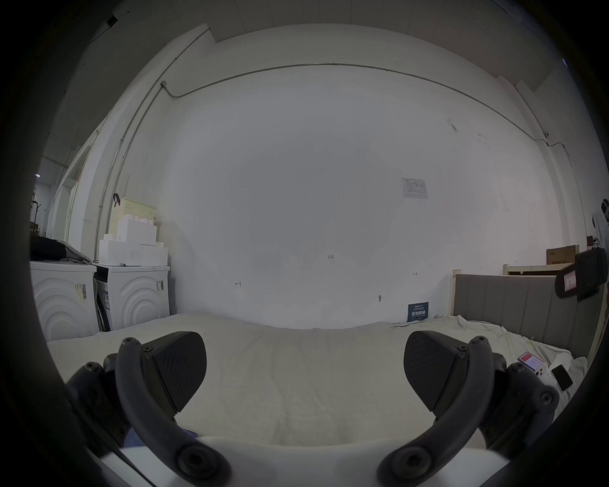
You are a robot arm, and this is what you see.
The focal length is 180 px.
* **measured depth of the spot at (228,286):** 120 centimeters
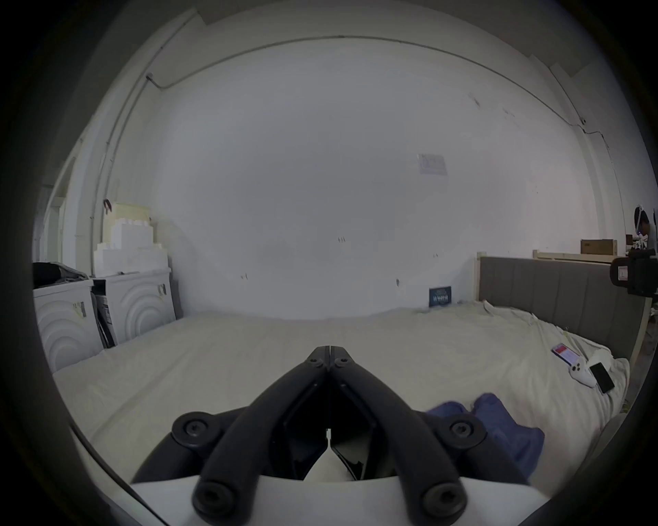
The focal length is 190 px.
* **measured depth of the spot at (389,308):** 116 centimeters
